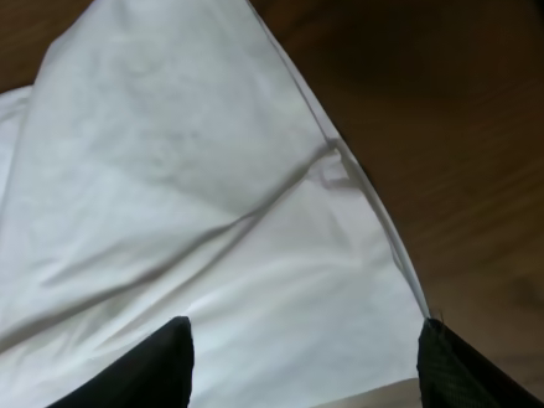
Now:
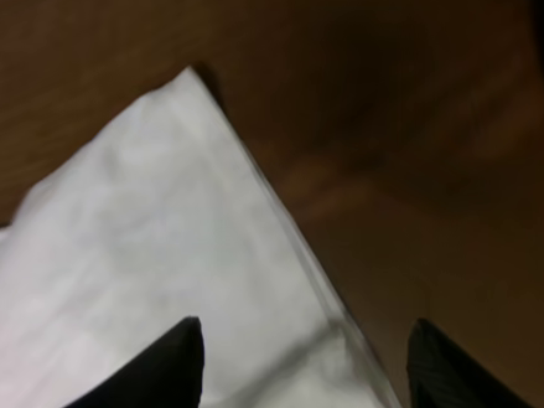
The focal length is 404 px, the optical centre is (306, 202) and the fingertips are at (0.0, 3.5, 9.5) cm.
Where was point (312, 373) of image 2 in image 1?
[313, 183]
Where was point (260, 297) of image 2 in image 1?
[265, 126]
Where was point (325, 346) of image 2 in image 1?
[324, 162]
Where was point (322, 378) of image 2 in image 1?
[322, 186]
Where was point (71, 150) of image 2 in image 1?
[84, 3]
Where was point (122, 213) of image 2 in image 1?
[136, 60]
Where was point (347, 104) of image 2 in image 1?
out of view
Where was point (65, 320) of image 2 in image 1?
[93, 158]
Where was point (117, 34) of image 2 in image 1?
out of view
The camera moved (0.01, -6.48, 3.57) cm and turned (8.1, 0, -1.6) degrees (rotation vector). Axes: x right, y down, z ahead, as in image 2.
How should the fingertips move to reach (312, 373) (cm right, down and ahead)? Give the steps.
Same point in image 1: (313, 183)
Lens distortion: small
With the camera's turn undone = (313, 183) rotated by (-8.1, 0, 1.6) degrees = (313, 240)
Shift in y = 240 - 373 = -133 px
Pixels from centre = 240 - 202 = 38 px
Depth = (focal length × move down - pixels from centre × move ahead) / shift = (404 × (-6.48) - 38 × 3.57) / (-133) = (-2617.92 - 135.66) / (-133) = -2753.58 / (-133) = 20.7 cm
Right of the camera = (x - centre x) × depth / focal length = (312 - 306) × 20.7 / 404 = 0.3 cm
Down from the camera = (y - centre y) × depth / focal length = (373 - 202) × 20.7 / 404 = 8.8 cm
From the fingertips = (right, down, depth) - fingertips = (0.3, 8.8, 20.7) - (0.0, 3.5, 9.5) = (0.3, 5.3, 11.2) cm
If I closed now, would that point be between the fingertips? no
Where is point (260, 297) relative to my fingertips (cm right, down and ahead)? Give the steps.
Same point in image 1: (265, 126)
Lens distortion: small
With the camera's turn undone = (265, 126) rotated by (-8.1, 0, 1.6) degrees = (267, 183)
Shift in y = 183 - 297 = -114 px
Pixels from centre = 183 - 202 = -19 px
Depth = (focal length × move down - pixels from centre × move ahead) / shift = (404 × (-6.48) - (-19) × 3.57) / (-114) = (-2617.92 - (-67.83)) / (-114) = -2550.09 / (-114) = 22.4 cm
Right of the camera = (x - centre x) × depth / focal length = (260 - 306) × 22.4 / 404 = -2.6 cm
Down from the camera = (y - centre y) × depth / focal length = (297 - 202) × 22.4 / 404 = 5.3 cm
From the fingertips = (right, down, depth) - fingertips = (-2.6, 5.3, 22.4) - (0.0, 3.5, 9.5) = (-2.6, 1.8, 12.9) cm
If I closed now, would that point be between the fingertips? no
